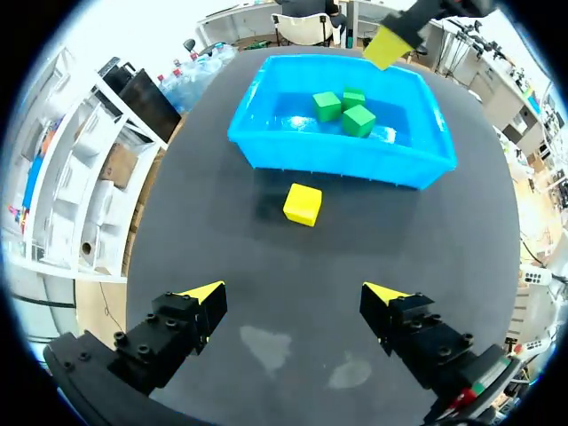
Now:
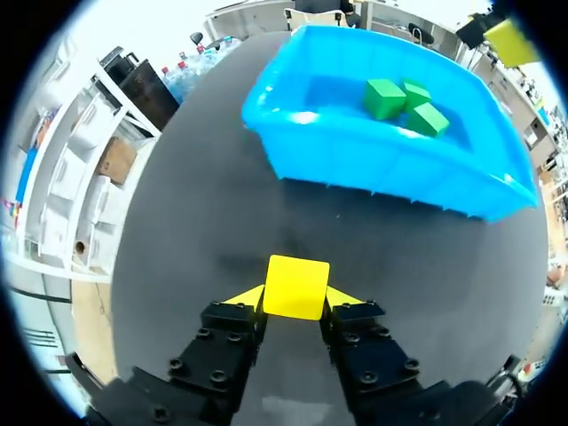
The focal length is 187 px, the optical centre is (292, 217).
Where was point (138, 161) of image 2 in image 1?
[139, 165]
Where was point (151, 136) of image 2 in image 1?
[150, 141]
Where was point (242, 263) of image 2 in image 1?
[231, 221]
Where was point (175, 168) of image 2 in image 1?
[185, 165]
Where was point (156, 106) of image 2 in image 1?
[154, 112]
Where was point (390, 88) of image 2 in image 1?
[328, 99]
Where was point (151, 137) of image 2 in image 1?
[150, 142]
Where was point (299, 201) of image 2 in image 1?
[266, 180]
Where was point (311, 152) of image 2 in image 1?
[265, 150]
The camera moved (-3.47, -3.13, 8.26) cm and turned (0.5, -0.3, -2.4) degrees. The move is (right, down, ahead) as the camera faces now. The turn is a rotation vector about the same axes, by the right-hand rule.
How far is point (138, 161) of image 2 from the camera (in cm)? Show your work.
In image 1: (139, 165)
Lens distortion: too large to triangulate
Depth ≈ 98.7 cm
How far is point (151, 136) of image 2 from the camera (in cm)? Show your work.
In image 1: (150, 141)
Lens distortion: too large to triangulate
Depth ≈ 105.5 cm
